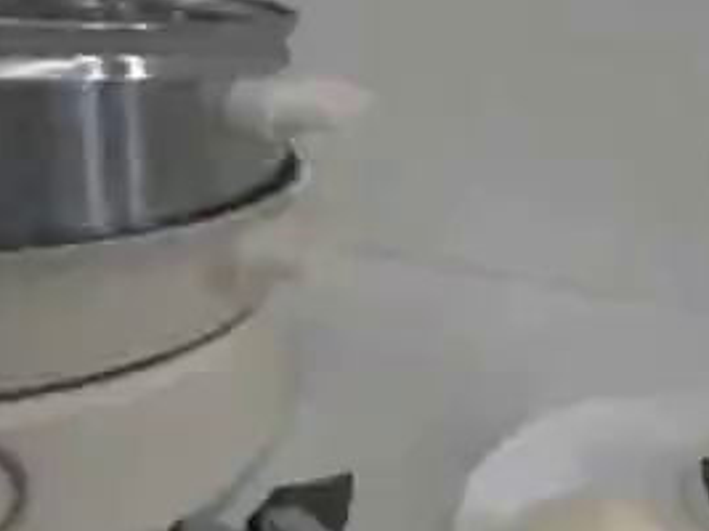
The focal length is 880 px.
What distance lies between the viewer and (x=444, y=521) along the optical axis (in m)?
0.43

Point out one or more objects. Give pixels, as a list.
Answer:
- bun [606, 527]

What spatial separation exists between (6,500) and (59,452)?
25 millimetres

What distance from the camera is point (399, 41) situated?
70.1 cm

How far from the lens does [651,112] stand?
651mm

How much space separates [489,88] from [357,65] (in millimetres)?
110

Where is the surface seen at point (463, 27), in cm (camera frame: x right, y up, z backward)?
(8.6, 18.4, -68.0)

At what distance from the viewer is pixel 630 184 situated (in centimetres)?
67.4

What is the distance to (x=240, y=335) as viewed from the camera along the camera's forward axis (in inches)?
16.21

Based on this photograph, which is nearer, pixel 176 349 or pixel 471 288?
pixel 176 349

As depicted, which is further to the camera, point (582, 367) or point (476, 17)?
point (476, 17)

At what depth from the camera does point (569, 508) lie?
0.40 metres

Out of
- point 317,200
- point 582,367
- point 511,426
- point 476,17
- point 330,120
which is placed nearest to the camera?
point 330,120

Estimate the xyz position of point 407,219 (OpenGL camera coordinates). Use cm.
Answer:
(4.7, 3.9, -74.6)

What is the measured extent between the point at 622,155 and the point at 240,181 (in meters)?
0.39

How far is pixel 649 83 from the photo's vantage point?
64.5 centimetres

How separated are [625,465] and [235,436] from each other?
7.90 inches

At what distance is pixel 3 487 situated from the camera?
1.143 feet
